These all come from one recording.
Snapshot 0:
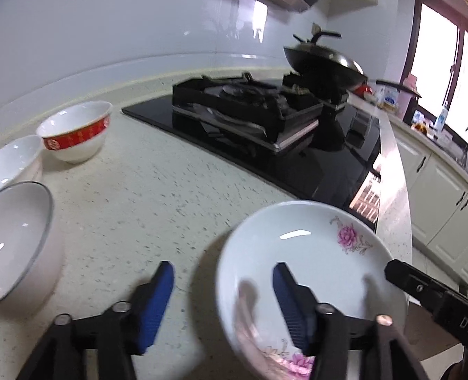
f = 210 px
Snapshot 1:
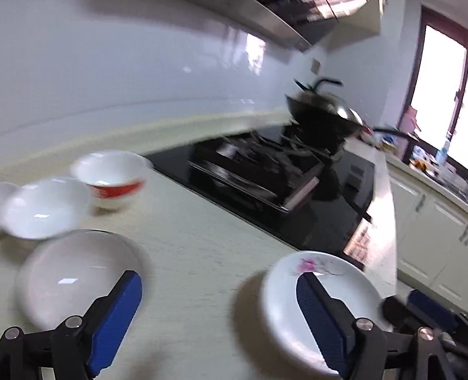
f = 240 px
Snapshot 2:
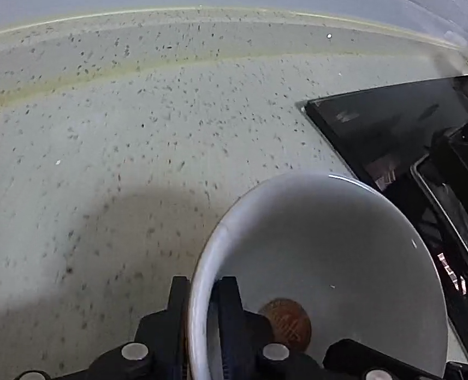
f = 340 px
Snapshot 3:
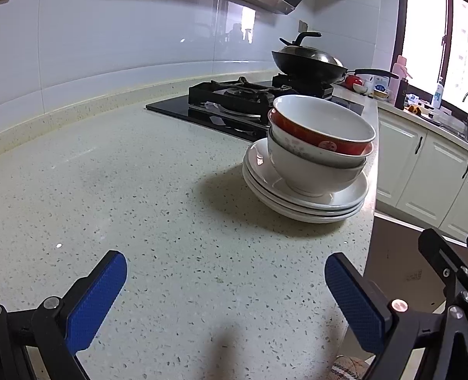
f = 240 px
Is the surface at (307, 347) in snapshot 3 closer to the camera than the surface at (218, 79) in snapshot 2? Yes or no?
Yes
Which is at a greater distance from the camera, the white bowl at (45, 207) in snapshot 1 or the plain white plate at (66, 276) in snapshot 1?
The white bowl
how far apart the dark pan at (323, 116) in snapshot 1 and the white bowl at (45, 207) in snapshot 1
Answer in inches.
28.3in
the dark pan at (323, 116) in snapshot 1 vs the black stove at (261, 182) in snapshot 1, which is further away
The dark pan
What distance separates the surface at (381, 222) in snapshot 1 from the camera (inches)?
17.3in
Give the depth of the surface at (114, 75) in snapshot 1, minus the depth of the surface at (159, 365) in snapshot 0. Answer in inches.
12.2in
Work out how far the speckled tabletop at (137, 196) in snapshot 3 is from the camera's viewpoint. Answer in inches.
9.9in
